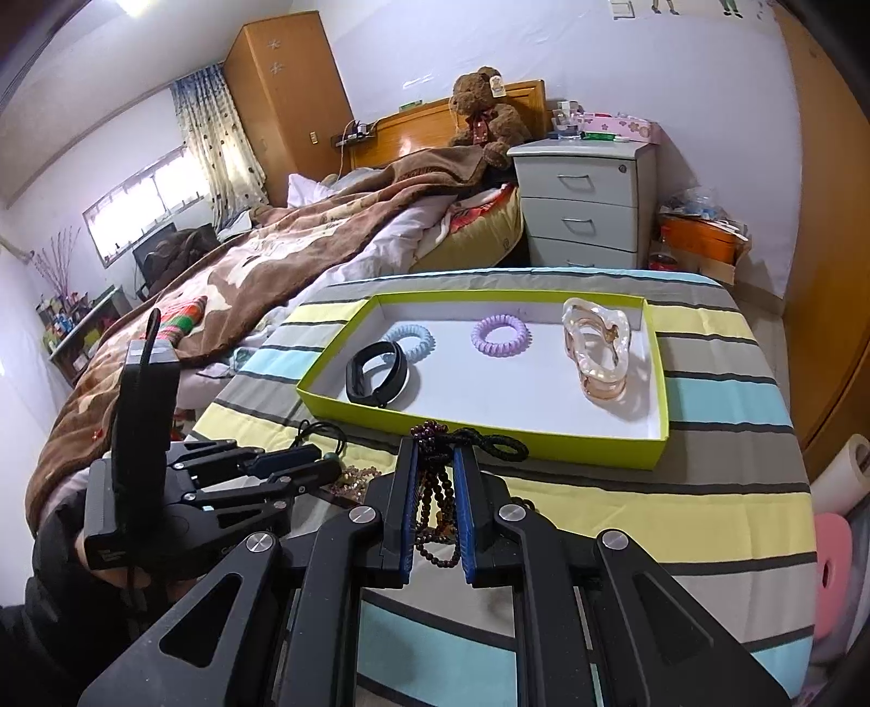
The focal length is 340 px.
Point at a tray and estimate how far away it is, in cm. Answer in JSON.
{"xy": [527, 396], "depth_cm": 24.2}
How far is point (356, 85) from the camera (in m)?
1.61
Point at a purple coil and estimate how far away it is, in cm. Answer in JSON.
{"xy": [482, 330], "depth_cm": 30.6}
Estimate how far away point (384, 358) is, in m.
0.32
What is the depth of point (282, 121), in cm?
155.7
